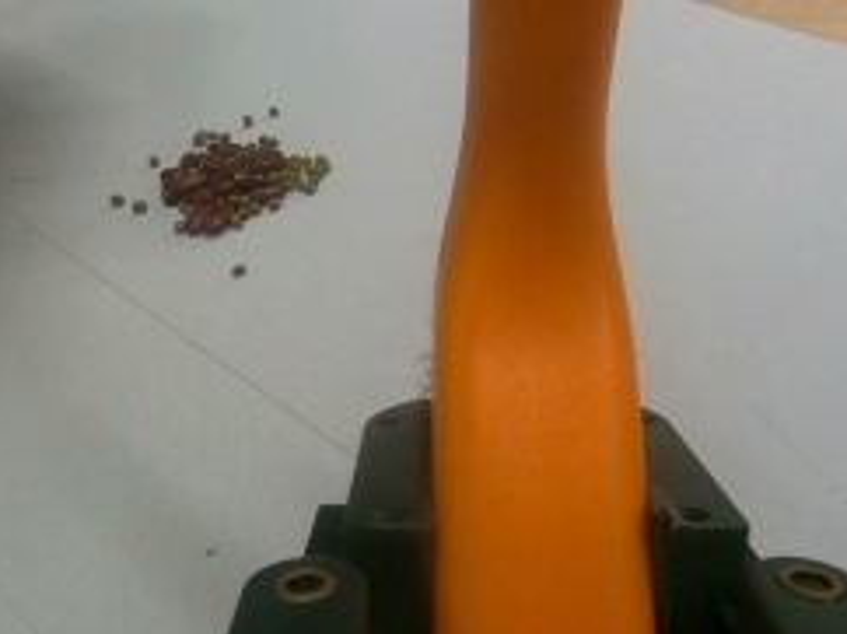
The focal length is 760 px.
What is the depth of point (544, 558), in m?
0.077
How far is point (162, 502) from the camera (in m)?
0.219
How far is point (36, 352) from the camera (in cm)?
25.8
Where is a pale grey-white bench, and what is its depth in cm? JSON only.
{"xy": [838, 317], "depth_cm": 24.5}
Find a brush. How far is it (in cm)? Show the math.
Location: (540, 352)
Endpoints: (435, 420), (638, 420)
Size in the image = 638 - 435 = 203 px
Real size ≈ 2.3 cm
Depth = focal length * real size / size in the image = 760 * 2.3 / 203 = 8.6 cm
